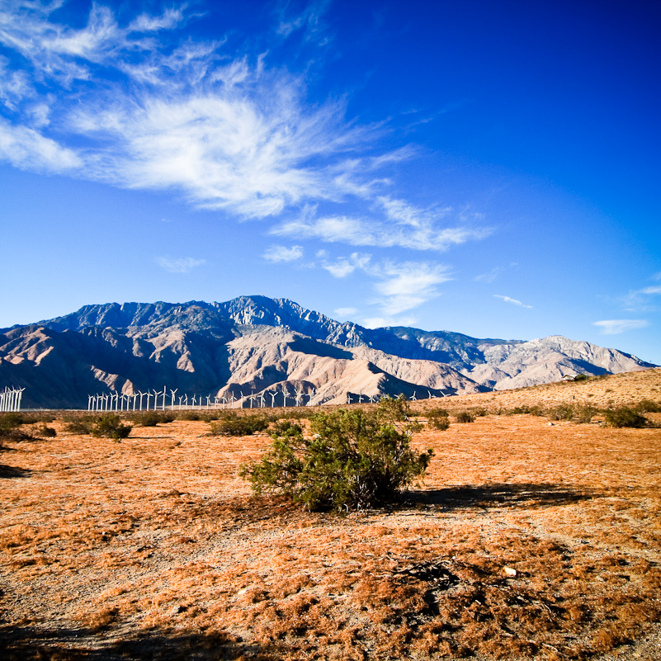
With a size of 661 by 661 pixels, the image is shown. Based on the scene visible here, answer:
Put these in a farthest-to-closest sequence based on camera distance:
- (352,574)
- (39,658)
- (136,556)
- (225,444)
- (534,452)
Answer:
(225,444) → (534,452) → (136,556) → (352,574) → (39,658)

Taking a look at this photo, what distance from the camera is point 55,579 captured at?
645cm

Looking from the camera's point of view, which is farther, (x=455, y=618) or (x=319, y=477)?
(x=319, y=477)

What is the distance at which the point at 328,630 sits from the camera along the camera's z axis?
4.79m

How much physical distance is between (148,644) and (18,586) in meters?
3.04

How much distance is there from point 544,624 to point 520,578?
1.20 m

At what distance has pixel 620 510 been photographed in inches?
370

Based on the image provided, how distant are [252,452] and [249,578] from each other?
15389mm

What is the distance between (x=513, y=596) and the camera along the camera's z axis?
17.9ft

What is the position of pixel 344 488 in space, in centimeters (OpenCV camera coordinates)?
(32, 366, 974)

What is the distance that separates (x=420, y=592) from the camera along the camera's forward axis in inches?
217

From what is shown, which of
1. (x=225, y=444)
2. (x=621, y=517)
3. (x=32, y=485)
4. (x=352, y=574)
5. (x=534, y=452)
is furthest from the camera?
(x=225, y=444)

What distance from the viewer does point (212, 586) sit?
238 inches

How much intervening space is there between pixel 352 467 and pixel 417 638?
17.1 ft

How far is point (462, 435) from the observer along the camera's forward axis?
89.0 feet

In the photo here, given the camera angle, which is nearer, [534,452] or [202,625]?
[202,625]

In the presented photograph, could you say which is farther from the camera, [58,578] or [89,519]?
[89,519]

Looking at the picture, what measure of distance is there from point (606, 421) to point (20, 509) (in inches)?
1283

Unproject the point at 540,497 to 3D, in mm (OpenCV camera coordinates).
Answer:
(5401, 4296, 10867)

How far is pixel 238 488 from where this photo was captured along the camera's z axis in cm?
1300

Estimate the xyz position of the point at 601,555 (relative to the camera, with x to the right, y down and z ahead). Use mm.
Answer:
(4424, 3671, 6871)

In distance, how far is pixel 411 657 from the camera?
4293 mm

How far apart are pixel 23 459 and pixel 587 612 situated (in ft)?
70.5
